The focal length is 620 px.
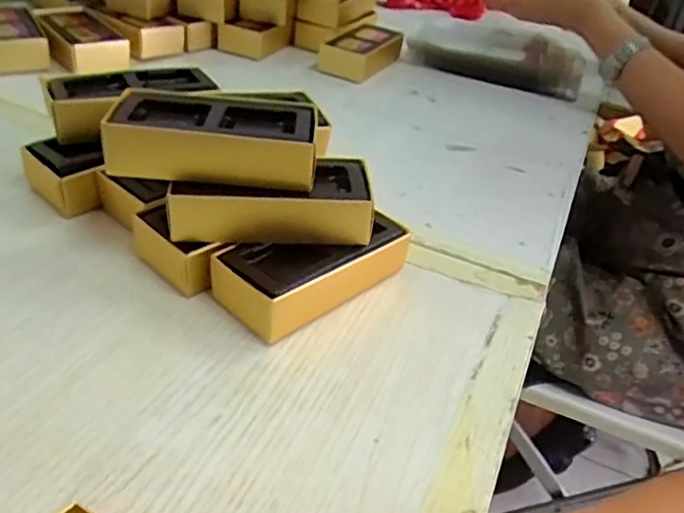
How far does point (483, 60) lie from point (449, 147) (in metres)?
0.204

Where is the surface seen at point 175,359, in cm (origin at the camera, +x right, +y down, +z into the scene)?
(-8.9, 5.5, 33.1)

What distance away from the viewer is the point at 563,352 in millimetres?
752

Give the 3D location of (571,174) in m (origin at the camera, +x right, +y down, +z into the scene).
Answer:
(0.210, -0.075, 0.570)

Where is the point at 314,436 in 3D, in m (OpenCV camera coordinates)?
(-0.013, 0.088, 0.303)

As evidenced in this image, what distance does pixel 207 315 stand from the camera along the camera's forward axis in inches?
14.23

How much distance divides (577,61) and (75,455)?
68.2 cm

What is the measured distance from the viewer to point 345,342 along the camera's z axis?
356mm

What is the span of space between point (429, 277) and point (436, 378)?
88mm

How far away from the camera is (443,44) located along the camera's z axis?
2.440ft

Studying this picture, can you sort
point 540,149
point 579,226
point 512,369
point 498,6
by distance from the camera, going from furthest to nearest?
point 579,226 → point 498,6 → point 540,149 → point 512,369

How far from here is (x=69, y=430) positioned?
28.6 cm

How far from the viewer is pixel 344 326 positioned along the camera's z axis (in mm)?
366

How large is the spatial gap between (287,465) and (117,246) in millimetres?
196

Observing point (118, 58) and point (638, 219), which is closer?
point (118, 58)

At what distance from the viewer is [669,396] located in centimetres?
71.9

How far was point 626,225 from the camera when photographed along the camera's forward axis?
30.25 inches

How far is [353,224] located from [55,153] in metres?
0.210

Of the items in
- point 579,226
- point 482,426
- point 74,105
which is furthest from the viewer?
point 579,226

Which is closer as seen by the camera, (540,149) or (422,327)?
(422,327)

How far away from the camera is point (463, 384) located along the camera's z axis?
0.341 m

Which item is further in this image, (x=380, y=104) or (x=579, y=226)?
(x=579, y=226)

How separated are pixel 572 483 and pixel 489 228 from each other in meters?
0.929
